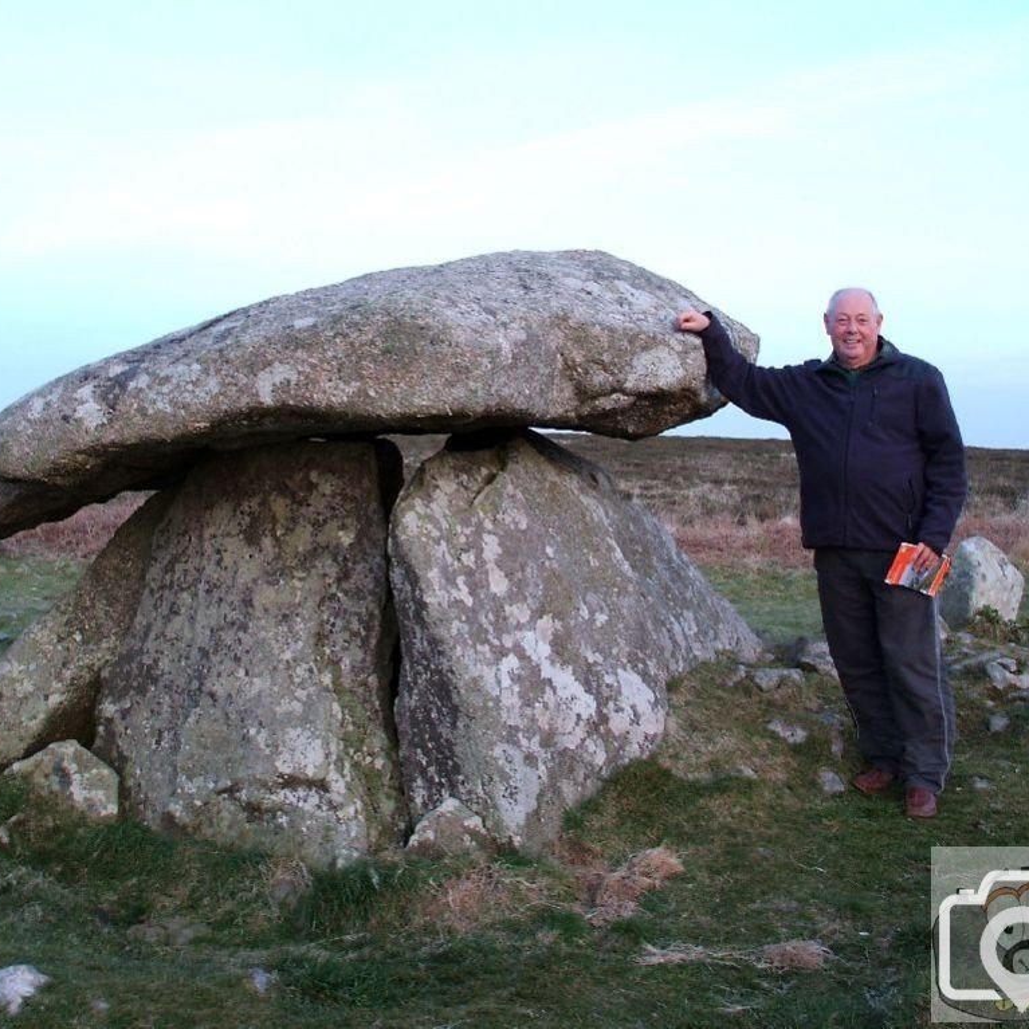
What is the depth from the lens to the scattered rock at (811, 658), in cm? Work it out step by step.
Opposite edges: (792, 658), (832, 658)
Physical span across the line of sight ~ 24.6 cm
Span in pixels = 832 - 792 = 40 px
Focal length ~ 1280 px
Depth = focal length * physical span / span in pixels = 1280 * 24.6 / 40 = 787.2 cm
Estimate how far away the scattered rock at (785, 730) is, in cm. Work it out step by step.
Opposite edges: (767, 725), (807, 738)
Physical span across the line of sight ~ 22.9 cm
Span in pixels = sqrt((807 - 767)**2 + (738 - 725)**2) = 42 px
Depth = focal length * physical span / span in pixels = 1280 * 22.9 / 42 = 697.9 cm
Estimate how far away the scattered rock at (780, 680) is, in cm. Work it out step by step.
Opposite edges: (751, 681), (803, 676)
Physical span across the line of sight ~ 30.3 cm
Span in pixels = sqrt((803 - 751)**2 + (681 - 676)**2) = 52 px
Depth = focal length * physical span / span in pixels = 1280 * 30.3 / 52 = 745.8 cm
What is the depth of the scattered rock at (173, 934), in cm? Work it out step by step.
Opposite edges: (127, 932), (210, 932)
Physical span across the line of sight ~ 36.1 cm
Span in pixels = 210 - 127 = 83 px
Depth = focal length * physical span / span in pixels = 1280 * 36.1 / 83 = 556.7 cm
